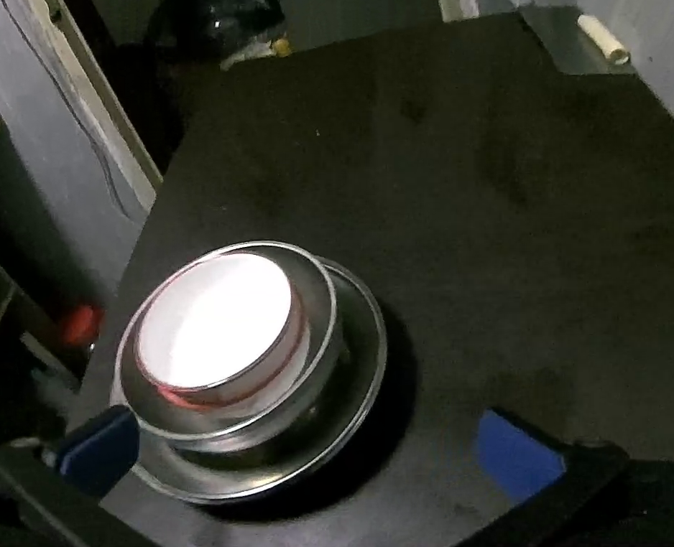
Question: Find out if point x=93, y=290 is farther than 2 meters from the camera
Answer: no

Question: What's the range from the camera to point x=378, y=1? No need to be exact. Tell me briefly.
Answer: Relative to the camera, point x=378, y=1 sits at a depth of 1.16 meters.

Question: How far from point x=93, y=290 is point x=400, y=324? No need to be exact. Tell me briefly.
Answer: Taking depth into account, point x=400, y=324 and point x=93, y=290 are 1.27 meters apart.

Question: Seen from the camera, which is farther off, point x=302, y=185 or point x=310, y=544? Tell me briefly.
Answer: Comparing point x=310, y=544 and point x=302, y=185, the more distant object is point x=302, y=185.

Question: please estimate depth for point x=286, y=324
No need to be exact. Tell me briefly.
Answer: The distance from the camera to point x=286, y=324 is 0.25 meters.

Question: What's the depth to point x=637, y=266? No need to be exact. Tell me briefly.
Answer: Point x=637, y=266 sits 0.30 meters from the camera.

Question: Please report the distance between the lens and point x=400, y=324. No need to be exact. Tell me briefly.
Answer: In camera coordinates, point x=400, y=324 has a depth of 0.32 meters.

